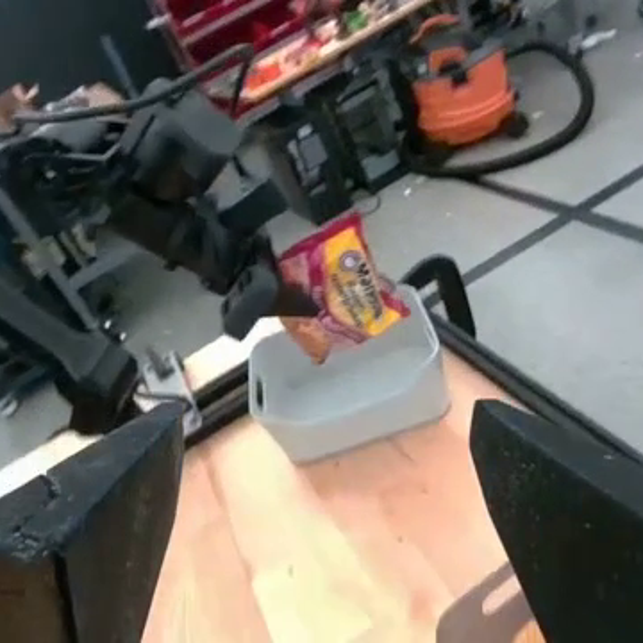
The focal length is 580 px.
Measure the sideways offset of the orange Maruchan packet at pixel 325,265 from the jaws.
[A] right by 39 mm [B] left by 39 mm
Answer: [A] right by 39 mm
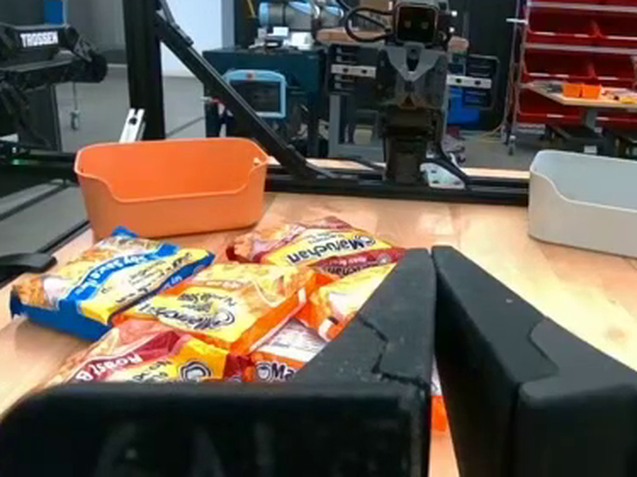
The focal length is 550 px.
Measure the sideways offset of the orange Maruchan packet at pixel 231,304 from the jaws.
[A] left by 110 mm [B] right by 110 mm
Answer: [A] left by 110 mm
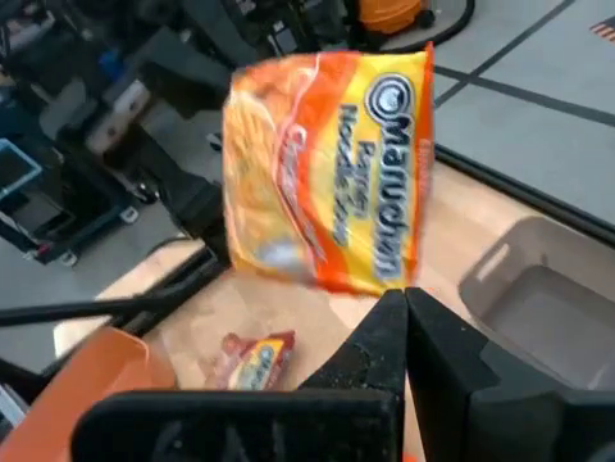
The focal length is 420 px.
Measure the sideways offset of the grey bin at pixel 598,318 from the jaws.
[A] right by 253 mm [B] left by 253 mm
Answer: [A] right by 253 mm
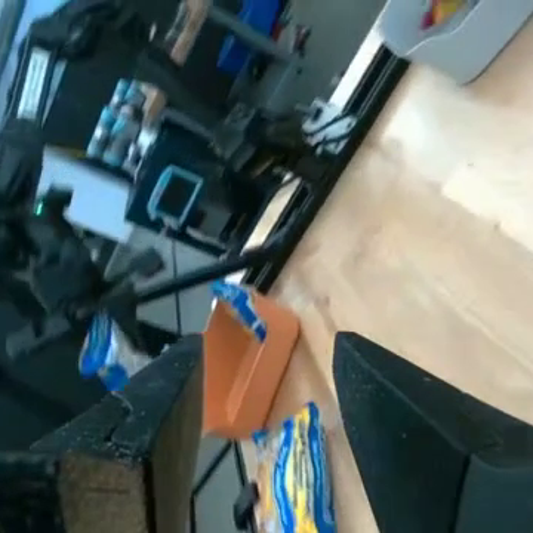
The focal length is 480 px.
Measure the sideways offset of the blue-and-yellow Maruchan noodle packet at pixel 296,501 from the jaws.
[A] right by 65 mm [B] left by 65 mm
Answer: [A] right by 65 mm
